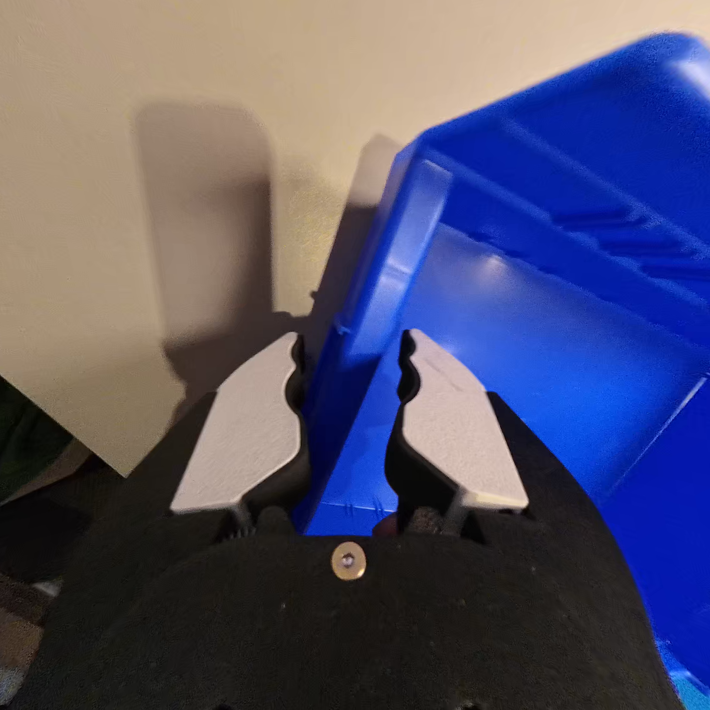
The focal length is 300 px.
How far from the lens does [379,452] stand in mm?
191

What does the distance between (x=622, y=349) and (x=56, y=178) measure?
1.005ft

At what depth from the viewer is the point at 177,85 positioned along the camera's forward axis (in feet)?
0.36

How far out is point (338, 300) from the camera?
15.1 centimetres

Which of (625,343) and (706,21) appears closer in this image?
(706,21)

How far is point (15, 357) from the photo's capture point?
0.13 meters

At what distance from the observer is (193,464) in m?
0.07

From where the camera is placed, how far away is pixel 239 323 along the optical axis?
147 millimetres

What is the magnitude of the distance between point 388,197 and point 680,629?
1.029ft

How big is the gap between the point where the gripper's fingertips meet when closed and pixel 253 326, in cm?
5.0

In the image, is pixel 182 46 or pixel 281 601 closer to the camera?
pixel 281 601

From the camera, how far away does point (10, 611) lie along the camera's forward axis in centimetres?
113.3

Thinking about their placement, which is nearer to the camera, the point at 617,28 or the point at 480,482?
the point at 480,482

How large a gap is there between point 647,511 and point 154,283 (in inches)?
14.15

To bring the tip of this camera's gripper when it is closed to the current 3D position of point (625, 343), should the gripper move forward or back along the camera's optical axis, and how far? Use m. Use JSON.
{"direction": "forward", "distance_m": 0.050}

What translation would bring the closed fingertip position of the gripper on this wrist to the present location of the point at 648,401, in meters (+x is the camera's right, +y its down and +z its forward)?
(0.216, 0.043, 0.075)

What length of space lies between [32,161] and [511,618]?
7.51 inches

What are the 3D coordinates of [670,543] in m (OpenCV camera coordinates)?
(0.222, 0.132, 0.209)

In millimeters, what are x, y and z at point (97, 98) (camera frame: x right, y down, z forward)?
(-92, -92, 106)

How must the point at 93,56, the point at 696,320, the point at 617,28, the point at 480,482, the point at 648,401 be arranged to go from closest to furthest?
the point at 480,482 → the point at 93,56 → the point at 617,28 → the point at 696,320 → the point at 648,401

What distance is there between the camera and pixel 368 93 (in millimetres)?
120

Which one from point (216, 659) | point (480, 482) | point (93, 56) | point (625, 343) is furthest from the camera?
point (625, 343)

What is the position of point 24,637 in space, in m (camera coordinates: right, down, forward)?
(-1.260, 1.077, 1.135)

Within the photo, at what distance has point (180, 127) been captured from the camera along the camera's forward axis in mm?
114

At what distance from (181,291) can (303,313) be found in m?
0.06

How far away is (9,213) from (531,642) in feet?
0.65

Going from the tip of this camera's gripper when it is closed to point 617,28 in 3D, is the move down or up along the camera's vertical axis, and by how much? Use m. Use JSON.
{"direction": "up", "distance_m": 0.131}
